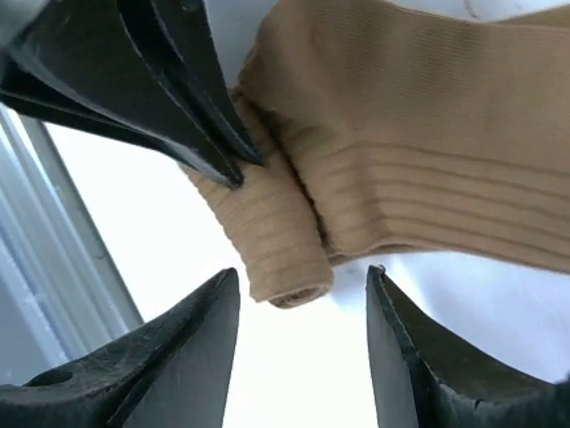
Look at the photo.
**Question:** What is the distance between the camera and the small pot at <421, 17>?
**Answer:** can't see any small pot

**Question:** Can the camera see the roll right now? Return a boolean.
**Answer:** true

